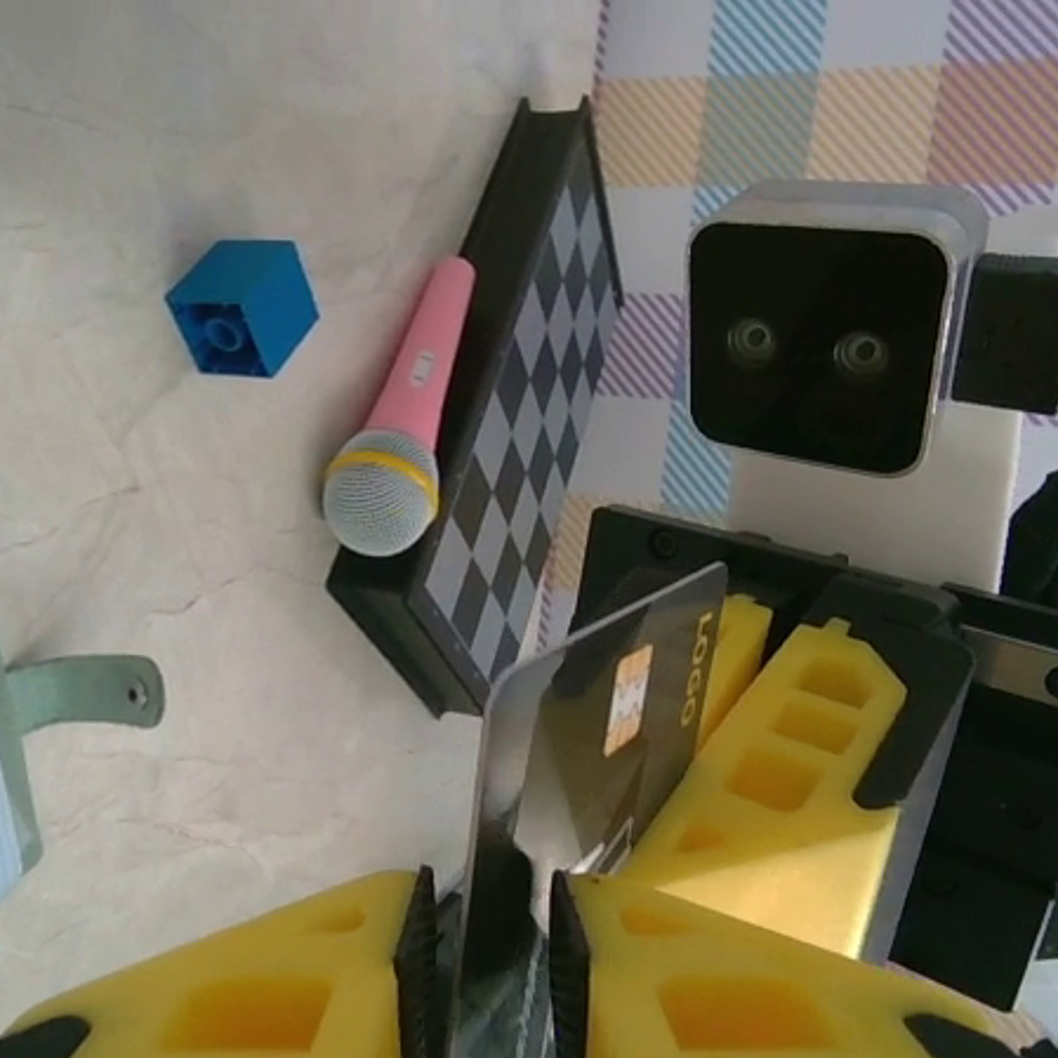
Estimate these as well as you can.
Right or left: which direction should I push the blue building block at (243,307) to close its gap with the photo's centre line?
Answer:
right
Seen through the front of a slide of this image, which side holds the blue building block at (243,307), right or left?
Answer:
left
